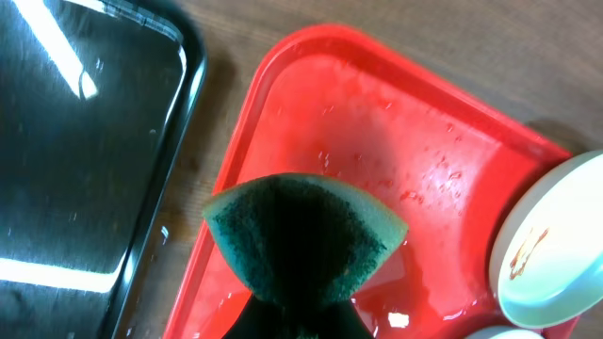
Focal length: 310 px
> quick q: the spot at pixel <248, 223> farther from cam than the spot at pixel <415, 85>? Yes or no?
No
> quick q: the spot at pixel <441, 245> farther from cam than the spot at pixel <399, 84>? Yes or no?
Yes
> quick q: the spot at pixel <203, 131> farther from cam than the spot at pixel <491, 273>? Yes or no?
No
